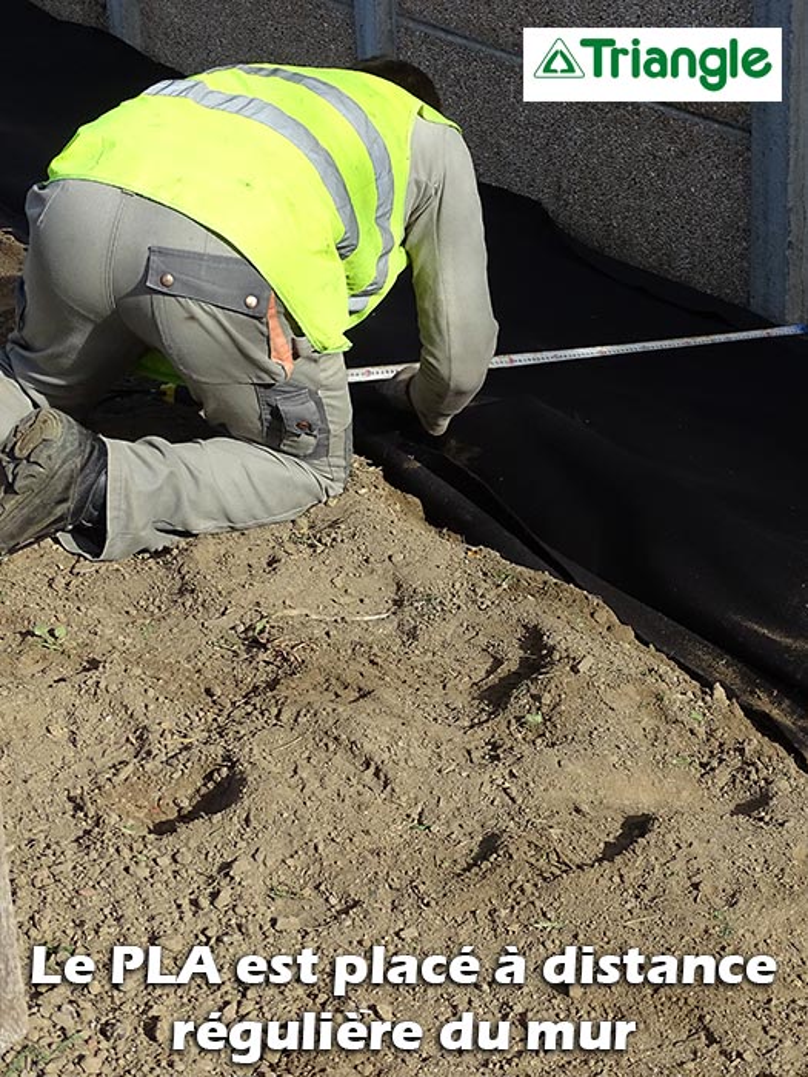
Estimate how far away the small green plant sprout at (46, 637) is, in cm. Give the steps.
Edges: (30, 637), (66, 637)
Physical size ≈ 7.2 cm
Size in the image = 66 − 30 = 36 px
Focal length ≈ 1580 px
Depth = focal length × physical size / size in the image = 1580 × 7.2 / 36 = 316.0 cm
